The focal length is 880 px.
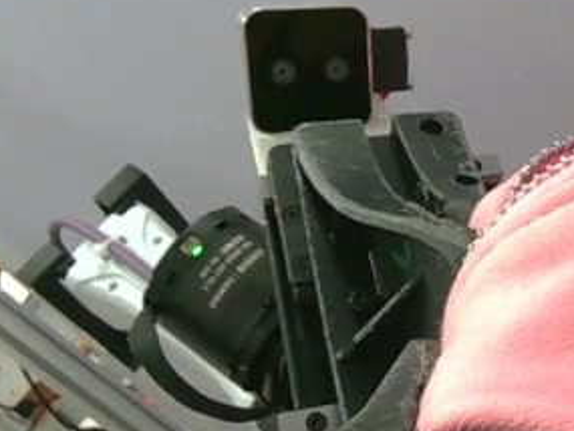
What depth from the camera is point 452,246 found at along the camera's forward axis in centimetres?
18.3

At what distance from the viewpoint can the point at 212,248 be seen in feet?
1.140

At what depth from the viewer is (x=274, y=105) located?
0.992ft

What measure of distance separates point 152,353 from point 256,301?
0.047 m

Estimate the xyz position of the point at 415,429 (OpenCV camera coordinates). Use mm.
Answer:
(15, 25, 101)

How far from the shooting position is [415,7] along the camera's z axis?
720 millimetres

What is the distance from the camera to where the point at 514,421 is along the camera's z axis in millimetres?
89

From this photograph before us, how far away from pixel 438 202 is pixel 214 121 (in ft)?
1.827

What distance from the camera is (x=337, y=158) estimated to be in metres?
0.261

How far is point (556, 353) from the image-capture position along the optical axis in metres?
0.097

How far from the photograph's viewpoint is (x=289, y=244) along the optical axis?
0.263 meters

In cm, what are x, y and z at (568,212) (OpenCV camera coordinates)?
(3.8, -0.1, 11.3)

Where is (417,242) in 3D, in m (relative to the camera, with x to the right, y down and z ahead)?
(0.031, 0.006, 0.208)

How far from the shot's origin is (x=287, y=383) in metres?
0.343

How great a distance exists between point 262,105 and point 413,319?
11.6 cm

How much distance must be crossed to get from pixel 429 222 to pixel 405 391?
0.087 metres

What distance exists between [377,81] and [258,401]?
0.131m

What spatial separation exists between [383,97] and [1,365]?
756mm
